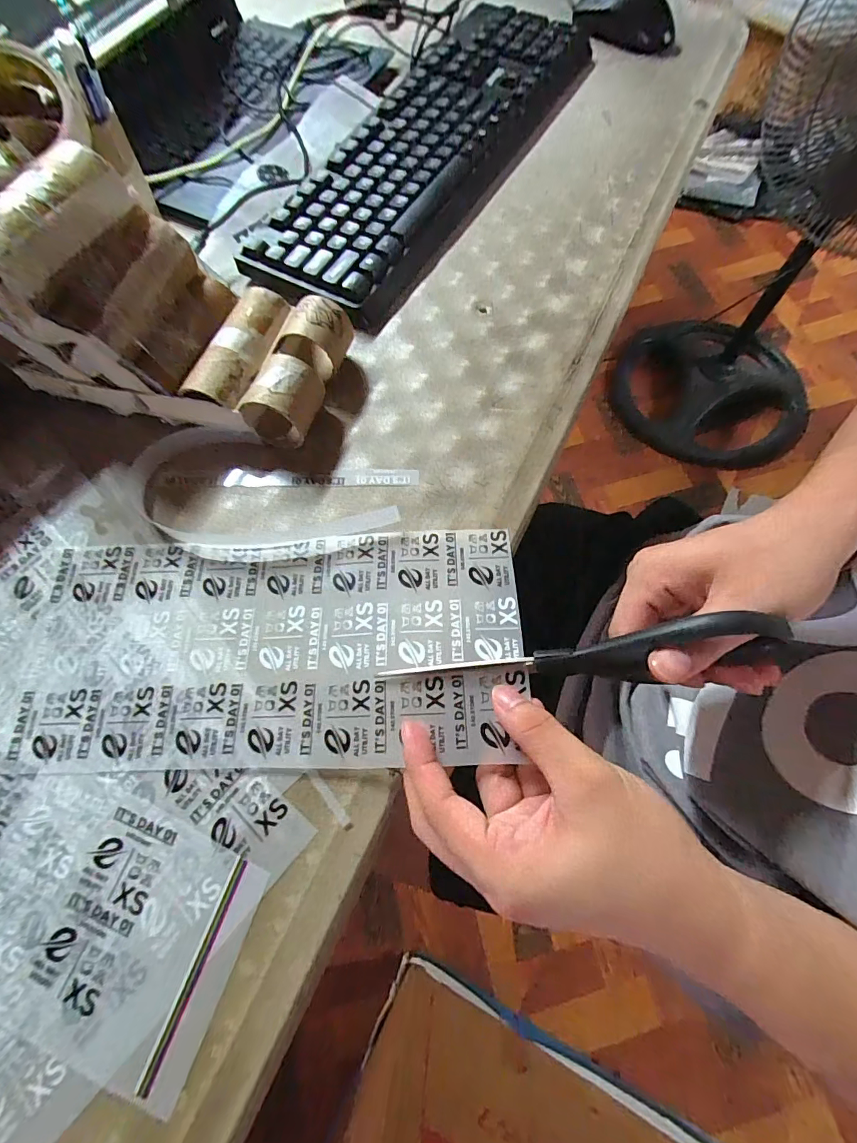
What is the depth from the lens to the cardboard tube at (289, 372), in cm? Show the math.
Edges: (334, 303), (262, 441)
Physical size across the view: about 10.9 cm
Size in pixels = sqrt((334 - 262)^2 + (441 - 303)^2) = 156 px
Focal length: about 440 px
Depth = focal length * physical size / size in pixels = 440 * 10.9 / 156 = 30.7 cm
